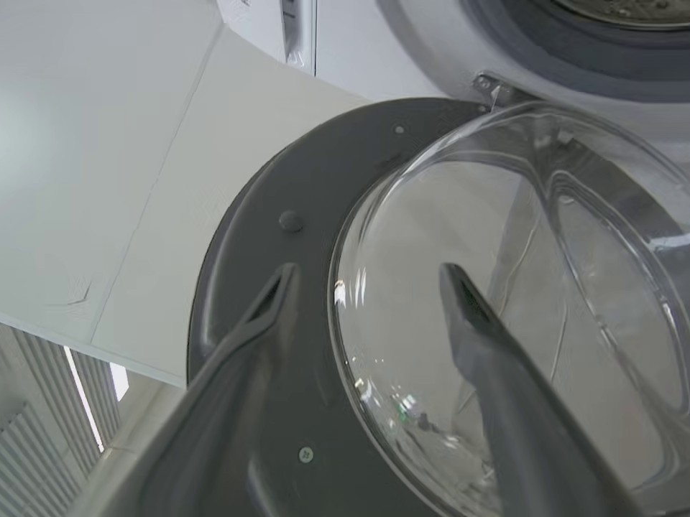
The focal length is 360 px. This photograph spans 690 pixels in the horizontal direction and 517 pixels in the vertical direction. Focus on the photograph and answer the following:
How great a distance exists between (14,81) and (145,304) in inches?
28.56

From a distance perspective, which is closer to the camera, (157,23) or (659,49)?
(659,49)

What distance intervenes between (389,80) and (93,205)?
3.059ft

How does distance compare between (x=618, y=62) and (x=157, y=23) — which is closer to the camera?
(x=618, y=62)

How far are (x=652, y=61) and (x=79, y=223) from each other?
4.015 ft

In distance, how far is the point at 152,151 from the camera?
3.253ft

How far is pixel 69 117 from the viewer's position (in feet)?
3.220

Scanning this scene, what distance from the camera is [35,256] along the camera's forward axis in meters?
0.986

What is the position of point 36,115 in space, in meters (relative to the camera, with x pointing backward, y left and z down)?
(-0.980, 0.850, -0.393)

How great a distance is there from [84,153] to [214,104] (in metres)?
0.373

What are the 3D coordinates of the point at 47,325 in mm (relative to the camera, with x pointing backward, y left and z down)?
(-1011, 833, 188)

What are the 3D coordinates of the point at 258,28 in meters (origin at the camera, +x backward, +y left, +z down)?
(-0.396, 0.098, -0.259)

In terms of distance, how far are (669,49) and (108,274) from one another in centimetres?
119.5

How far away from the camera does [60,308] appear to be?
3.269 ft

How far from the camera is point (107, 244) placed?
0.976 metres

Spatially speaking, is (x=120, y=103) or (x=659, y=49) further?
(x=120, y=103)

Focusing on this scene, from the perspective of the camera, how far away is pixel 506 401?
0.223 ft

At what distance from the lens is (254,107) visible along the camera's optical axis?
998 mm

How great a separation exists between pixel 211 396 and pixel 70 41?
4.394 ft

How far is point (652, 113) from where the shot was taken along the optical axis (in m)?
0.332

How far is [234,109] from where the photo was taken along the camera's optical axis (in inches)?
39.31
